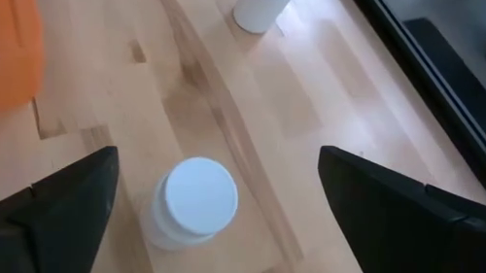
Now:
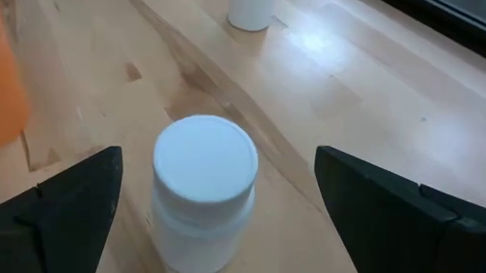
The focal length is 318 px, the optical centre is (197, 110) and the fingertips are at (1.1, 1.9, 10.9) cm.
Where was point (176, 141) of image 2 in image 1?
[182, 176]
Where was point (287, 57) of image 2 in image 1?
[274, 67]
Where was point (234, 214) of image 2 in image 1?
[208, 236]
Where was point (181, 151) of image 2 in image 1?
[186, 189]
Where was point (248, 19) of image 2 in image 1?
[251, 22]
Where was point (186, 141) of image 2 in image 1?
[191, 181]
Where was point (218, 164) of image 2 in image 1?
[209, 204]
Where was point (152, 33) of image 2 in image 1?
[160, 11]
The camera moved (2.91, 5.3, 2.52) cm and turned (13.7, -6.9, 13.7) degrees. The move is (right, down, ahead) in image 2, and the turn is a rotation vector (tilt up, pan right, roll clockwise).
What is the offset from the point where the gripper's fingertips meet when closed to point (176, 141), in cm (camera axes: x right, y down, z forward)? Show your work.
Match in image 1: (182, 176)
Lens distortion: small
With the camera's turn undone = (182, 176) rotated by (-13.7, 6.9, -13.7) degrees = (248, 258)
Disparity in y = 258 - 141 = 117 px
Pixels from centre = 258 - 110 = 148 px
Depth = (focal length × move down - pixels from centre × move ahead) / disparity = (318 × 5.3 - 148 × 2.52) / 117 = (1685.4 - 372.96) / 117 = 1312.44 / 117 = 11.2 cm
Right of the camera = (x - centre x) × depth / focal length = (176 - 197) × 11.2 / 318 = -0.7 cm
Down from the camera = (y - centre y) × depth / focal length = (141 - 110) × 11.2 / 318 = 1.1 cm
From the fingertips = (right, down, depth) - fingertips = (-0.7, 1.1, 11.2) - (1.1, 1.9, 10.9) = (-1.8, -0.8, 0.3) cm
Would the fingertips close on that exact spot? maybe
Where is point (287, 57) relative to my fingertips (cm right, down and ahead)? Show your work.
Match in image 1: (274, 67)
Lens distortion: small
With the camera's turn undone = (274, 67) rotated by (-13.7, 6.9, -13.7) degrees = (311, 120)
Disparity in y = 120 - 57 = 63 px
Pixels from centre = 120 - 110 = 10 px
Depth = (focal length × move down - pixels from centre × move ahead) / disparity = (318 × 5.3 - 10 × 2.52) / 63 = (1685.4 - 25.2) / 63 = 1660.2 / 63 = 26.4 cm
Right of the camera = (x - centre x) × depth / focal length = (287 - 197) × 26.4 / 318 = 7.5 cm
Down from the camera = (y - centre y) × depth / focal length = (57 - 110) × 26.4 / 318 = -4.4 cm
From the fingertips = (right, down, depth) - fingertips = (7.5, -4.4, 26.4) - (1.1, 1.9, 10.9) = (6.4, -6.3, 15.5) cm
Would the fingertips close on that exact spot? no
